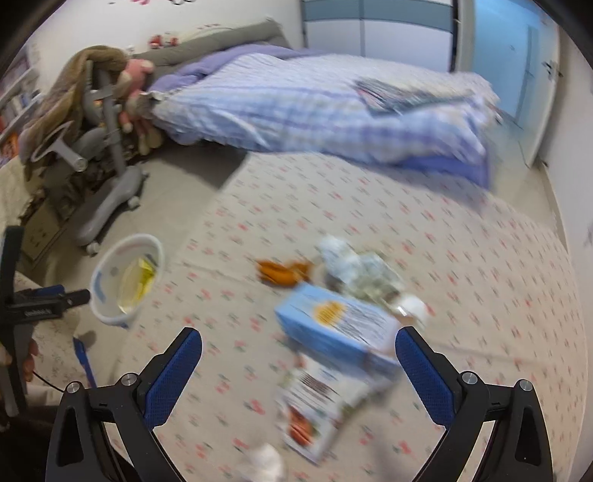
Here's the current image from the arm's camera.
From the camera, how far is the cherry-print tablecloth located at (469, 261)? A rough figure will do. Looking through the camera, the cherry-print tablecloth located at (469, 261) is about 26 centimeters away.
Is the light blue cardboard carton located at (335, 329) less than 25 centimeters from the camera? yes
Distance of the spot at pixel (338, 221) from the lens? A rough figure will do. The spot at pixel (338, 221) sits 33 centimeters from the camera.
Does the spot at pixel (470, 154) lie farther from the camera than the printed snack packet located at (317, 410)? yes
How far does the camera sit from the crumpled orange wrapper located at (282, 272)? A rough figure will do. Looking through the camera, the crumpled orange wrapper located at (282, 272) is about 26 centimeters away.
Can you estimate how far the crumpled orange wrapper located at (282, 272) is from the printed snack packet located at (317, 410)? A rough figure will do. From the printed snack packet located at (317, 410) to the crumpled orange wrapper located at (282, 272) it is 15 centimeters.
